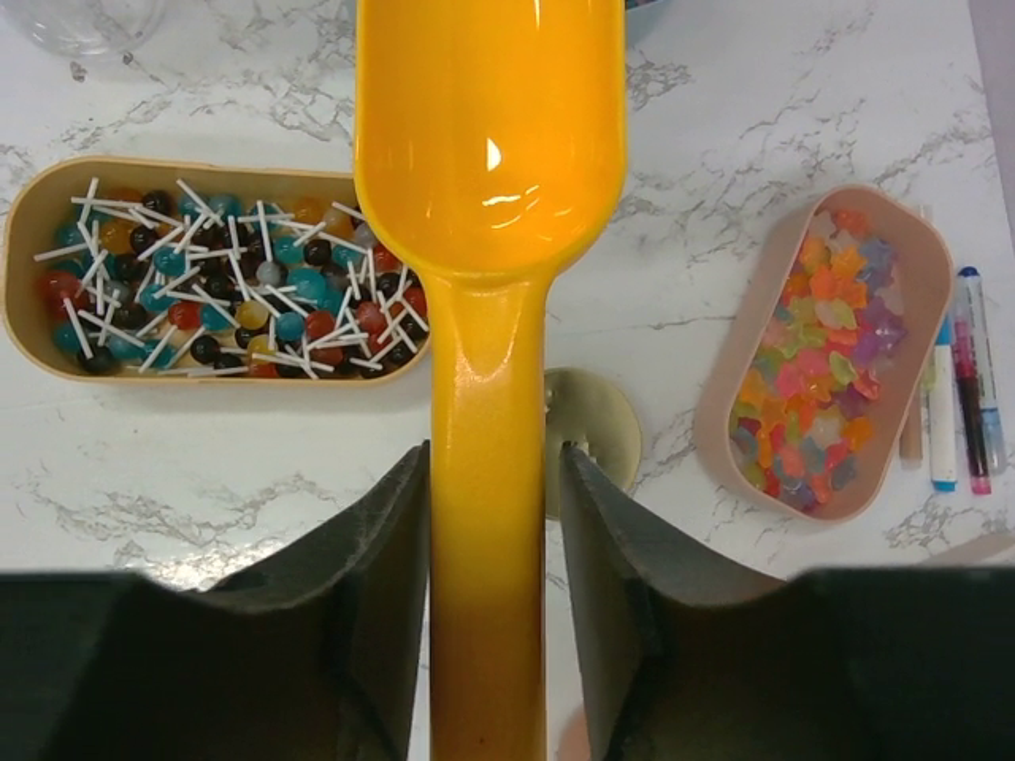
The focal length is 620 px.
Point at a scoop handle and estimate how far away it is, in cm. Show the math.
Pixel: (487, 693)
Edge pixels: (432, 519), (543, 519)
Size in the image = 543 - 432 = 111 px
True size ≈ 2.2 cm
Distance from the camera = focal length × true size / size in the image = 620 × 2.2 / 111 = 12.3 cm
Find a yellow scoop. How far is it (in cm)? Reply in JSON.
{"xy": [492, 99], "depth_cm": 13.8}
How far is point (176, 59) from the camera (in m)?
0.326
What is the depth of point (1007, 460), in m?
0.406
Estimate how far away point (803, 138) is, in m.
0.395
